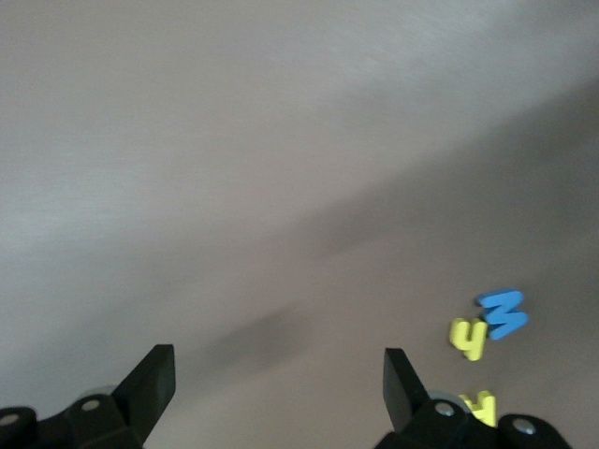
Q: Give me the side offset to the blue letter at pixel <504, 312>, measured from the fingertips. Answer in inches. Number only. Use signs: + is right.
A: 7
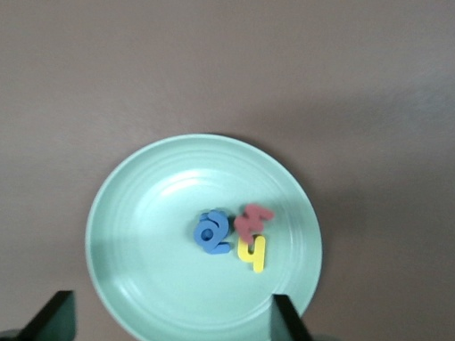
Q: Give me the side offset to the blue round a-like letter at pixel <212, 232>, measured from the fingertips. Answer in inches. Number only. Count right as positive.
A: 1
